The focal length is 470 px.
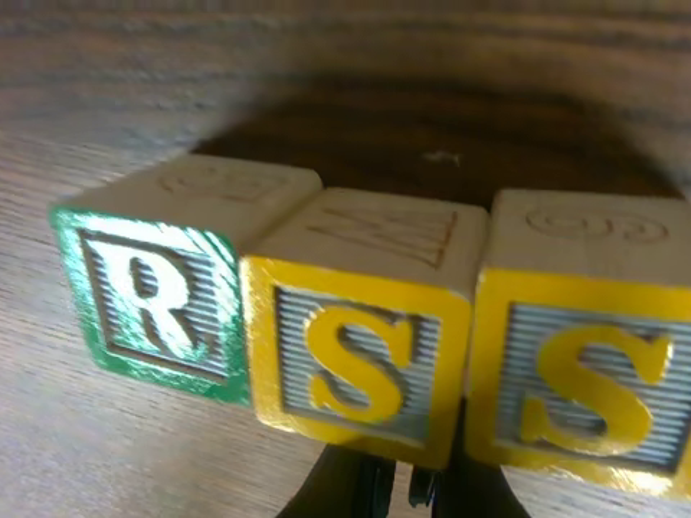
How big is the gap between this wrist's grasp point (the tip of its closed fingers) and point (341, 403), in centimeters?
3.1

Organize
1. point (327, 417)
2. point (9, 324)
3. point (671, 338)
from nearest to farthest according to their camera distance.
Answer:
point (671, 338) → point (327, 417) → point (9, 324)

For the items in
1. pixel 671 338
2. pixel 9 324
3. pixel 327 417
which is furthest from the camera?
pixel 9 324

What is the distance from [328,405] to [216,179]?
4.1 centimetres

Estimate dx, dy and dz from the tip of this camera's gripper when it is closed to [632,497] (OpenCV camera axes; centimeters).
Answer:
(5.5, 1.7, 0.1)

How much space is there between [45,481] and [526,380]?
191 millimetres

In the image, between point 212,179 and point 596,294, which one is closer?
point 596,294

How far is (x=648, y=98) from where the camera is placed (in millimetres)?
64

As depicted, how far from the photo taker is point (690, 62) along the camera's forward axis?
0.198 ft

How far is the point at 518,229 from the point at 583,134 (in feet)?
0.074

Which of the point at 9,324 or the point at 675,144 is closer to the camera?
the point at 675,144

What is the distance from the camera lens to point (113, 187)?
0.075 meters

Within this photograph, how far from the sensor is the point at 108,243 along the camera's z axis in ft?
0.225

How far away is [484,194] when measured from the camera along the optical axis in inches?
3.07

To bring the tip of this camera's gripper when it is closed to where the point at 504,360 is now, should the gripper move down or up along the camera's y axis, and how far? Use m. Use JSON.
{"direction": "up", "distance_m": 0.022}

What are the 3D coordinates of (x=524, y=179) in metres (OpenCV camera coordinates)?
(0.029, -0.013, 0.074)

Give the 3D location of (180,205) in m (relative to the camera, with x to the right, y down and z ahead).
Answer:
(-0.024, -0.008, 0.069)

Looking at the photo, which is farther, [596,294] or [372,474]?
[372,474]

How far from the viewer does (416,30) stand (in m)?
0.071

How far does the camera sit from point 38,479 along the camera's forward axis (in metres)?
0.179

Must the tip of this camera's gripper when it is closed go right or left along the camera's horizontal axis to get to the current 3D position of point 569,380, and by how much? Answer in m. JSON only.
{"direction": "right", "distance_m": 0.020}

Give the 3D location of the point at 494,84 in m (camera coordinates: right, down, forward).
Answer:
(0.023, -0.027, 0.070)

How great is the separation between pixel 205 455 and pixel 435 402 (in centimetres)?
10.0

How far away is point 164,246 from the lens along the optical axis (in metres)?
0.066

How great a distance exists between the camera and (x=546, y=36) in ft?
0.213

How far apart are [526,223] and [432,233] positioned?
13mm

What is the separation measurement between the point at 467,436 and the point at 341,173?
4.9 centimetres
